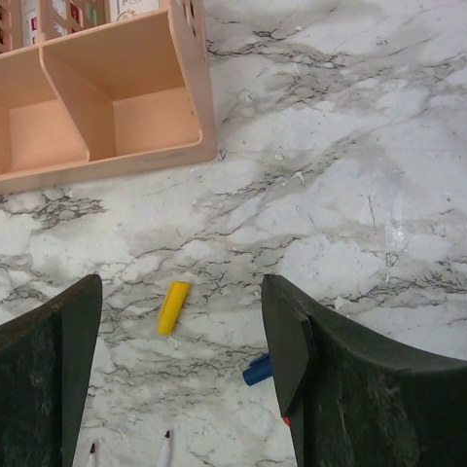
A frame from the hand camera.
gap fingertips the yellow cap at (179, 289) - 12.9 cm
